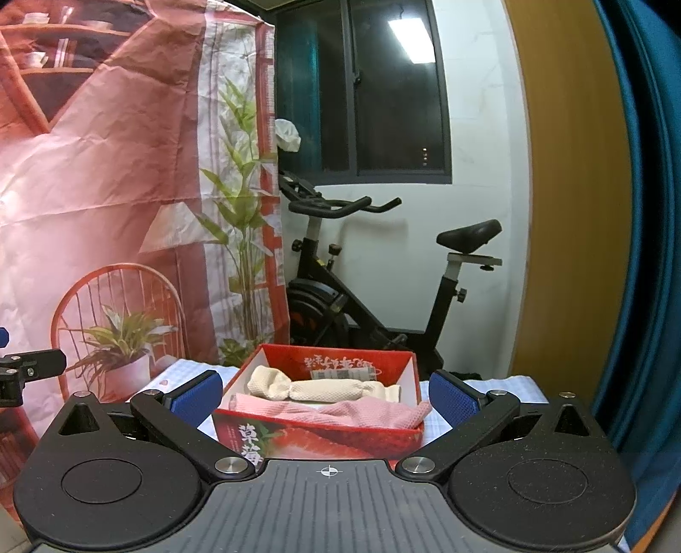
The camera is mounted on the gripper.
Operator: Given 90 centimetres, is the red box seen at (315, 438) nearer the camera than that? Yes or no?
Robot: Yes.
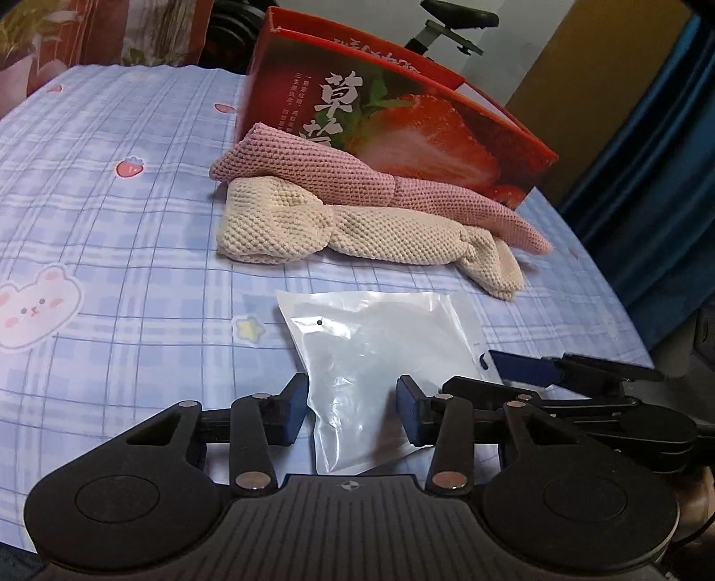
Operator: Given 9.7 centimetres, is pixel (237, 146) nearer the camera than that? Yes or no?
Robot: No.
